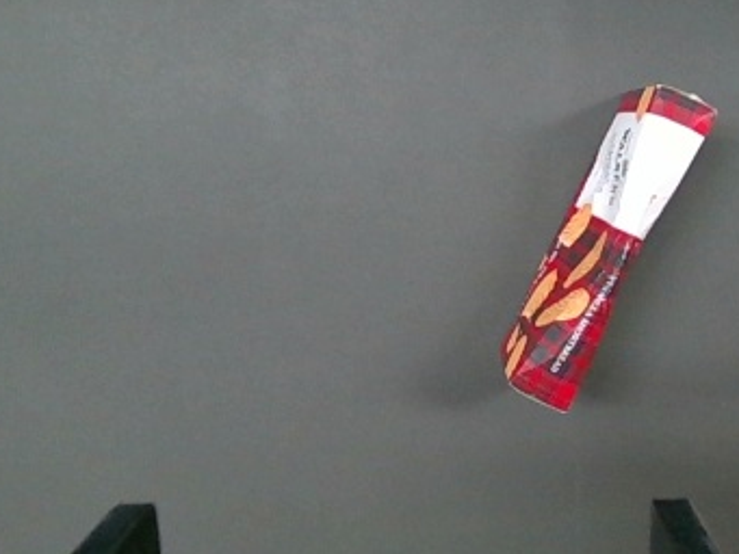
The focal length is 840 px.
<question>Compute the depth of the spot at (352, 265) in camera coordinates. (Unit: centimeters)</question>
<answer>The spot at (352, 265) sits about 63.3 cm away.</answer>
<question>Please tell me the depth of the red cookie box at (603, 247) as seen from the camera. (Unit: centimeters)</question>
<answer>Close to 51.4 cm.</answer>
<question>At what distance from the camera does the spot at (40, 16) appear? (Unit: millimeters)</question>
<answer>Maybe 642 mm.</answer>
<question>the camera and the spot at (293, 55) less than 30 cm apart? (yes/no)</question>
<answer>No</answer>
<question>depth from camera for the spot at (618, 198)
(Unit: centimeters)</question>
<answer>About 50.9 cm from the camera.</answer>
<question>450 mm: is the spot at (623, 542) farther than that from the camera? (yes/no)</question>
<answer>Yes</answer>
